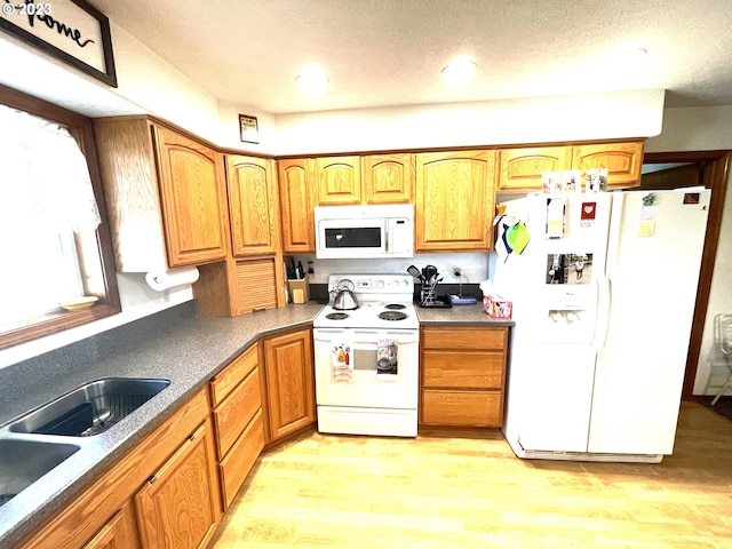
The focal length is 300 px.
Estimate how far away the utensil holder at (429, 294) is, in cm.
237.7
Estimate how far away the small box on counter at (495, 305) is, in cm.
201.0
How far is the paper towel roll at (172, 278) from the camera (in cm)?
154.7
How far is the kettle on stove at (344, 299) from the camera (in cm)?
231.8
